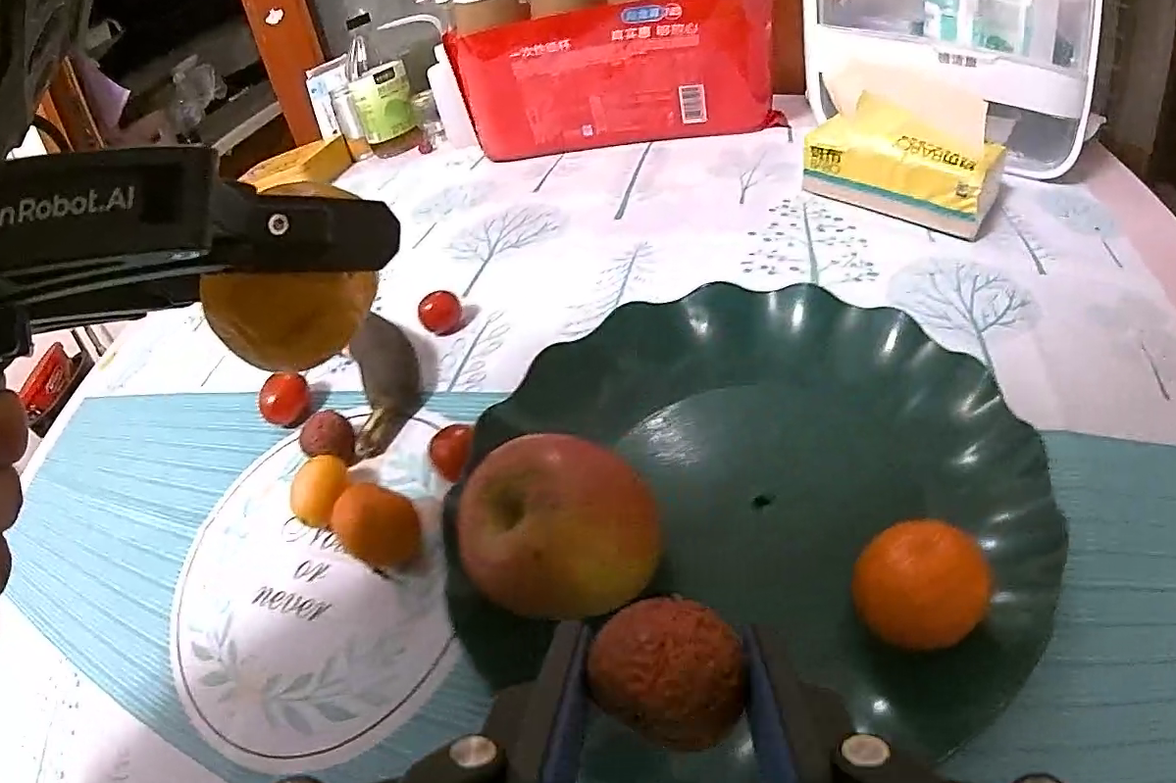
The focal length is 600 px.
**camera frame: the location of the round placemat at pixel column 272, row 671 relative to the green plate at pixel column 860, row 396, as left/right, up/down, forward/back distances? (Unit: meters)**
left: 0.268 meters / down: 0.125 meters / back: 0.046 meters

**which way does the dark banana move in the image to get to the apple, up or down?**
down

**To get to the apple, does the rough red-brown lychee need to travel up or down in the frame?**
up

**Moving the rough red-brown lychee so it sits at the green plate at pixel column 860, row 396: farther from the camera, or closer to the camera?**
farther

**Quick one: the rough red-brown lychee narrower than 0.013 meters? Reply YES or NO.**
NO

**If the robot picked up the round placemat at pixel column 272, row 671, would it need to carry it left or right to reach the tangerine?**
right

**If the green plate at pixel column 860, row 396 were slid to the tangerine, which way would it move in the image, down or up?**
down

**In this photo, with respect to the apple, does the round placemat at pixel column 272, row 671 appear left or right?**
left

